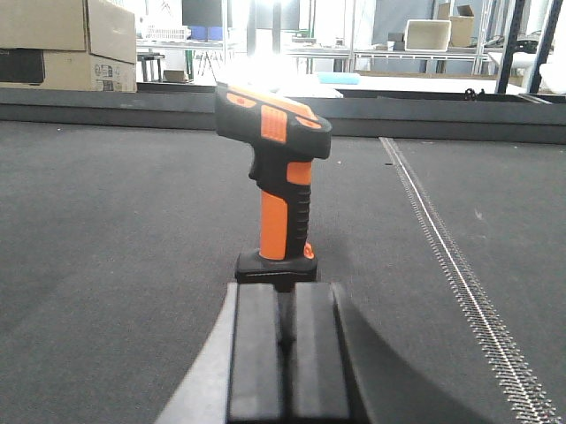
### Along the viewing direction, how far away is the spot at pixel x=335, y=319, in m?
about 0.097 meters

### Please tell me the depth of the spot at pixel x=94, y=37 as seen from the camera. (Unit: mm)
about 993 millimeters

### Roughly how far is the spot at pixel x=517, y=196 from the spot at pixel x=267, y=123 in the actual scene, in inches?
about 18.5 inches

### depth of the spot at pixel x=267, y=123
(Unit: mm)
about 335 millimeters

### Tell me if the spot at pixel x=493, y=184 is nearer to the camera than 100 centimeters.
yes

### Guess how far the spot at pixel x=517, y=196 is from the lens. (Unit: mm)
about 641 millimeters

